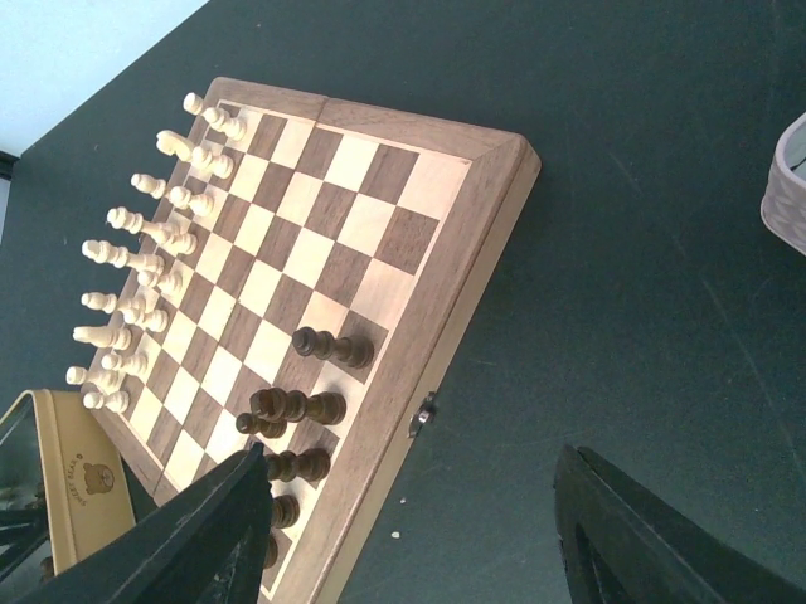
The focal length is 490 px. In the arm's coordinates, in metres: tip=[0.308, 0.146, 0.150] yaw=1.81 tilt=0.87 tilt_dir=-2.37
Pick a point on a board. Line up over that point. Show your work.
Board: at (362, 219)
Where the gripper would land: (581, 453)
Offset right in the picture ≈ -0.101 m
Offset up in the picture ≈ 0.125 m
Picture right, in the arm's axes = (cos(yaw), sin(yaw)) = (cos(1.81), sin(1.81)) = (-0.237, 0.972)
Picture up, in the arm's axes = (-sin(yaw), cos(yaw)) = (-0.972, -0.237)
Move = offset right × picture right + offset up × picture up = -0.101 × (-0.237, 0.972) + 0.125 × (-0.972, -0.237) = (-0.098, -0.128) m
New position = tip + move = (0.308, 0.146) + (-0.098, -0.128) = (0.210, 0.018) m
Length of the move = √((-0.098)² + (-0.128)²) = 0.161 m
Already lined up (within 0.02 m)? 0.161 ≥ 0.02, so no
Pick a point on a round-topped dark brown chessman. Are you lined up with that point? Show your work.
Round-topped dark brown chessman: at (354, 351)
Where the gripper would land: (581, 453)
Offset right in the picture ≈ -0.096 m
Offset up in the picture ≈ 0.048 m
Picture right, in the arm's axes = (cos(yaw), sin(yaw)) = (cos(1.81), sin(1.81)) = (-0.237, 0.972)
Picture up, in the arm's axes = (-sin(yaw), cos(yaw)) = (-0.972, -0.237)
Move = offset right × picture right + offset up × picture up = -0.096 × (-0.237, 0.972) + 0.048 × (-0.972, -0.237) = (-0.024, -0.105) m
New position = tip + move = (0.308, 0.146) + (-0.024, -0.105) = (0.284, 0.041) m
Length of the move = √((-0.024)² + (-0.105)²) = 0.108 m
Lined up (within 0.02 m)? 0.108 ≥ 0.02, so no
